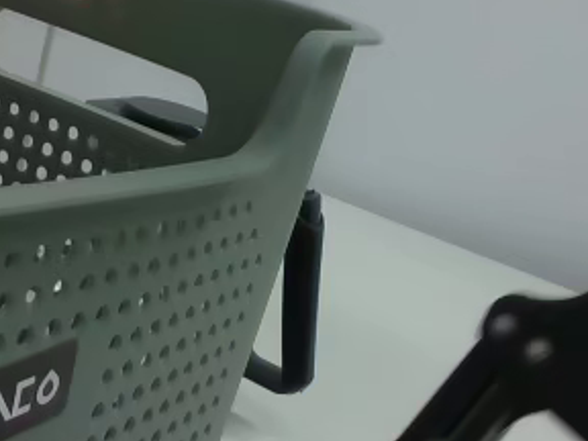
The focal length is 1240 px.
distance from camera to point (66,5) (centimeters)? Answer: Approx. 48.0cm.
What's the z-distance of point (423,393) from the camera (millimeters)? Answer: Approx. 663mm.
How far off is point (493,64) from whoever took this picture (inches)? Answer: Approx. 38.7in.
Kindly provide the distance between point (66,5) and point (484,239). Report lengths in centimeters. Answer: Approx. 58.7cm.
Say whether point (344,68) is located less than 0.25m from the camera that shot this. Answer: No.
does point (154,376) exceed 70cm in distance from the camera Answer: No.
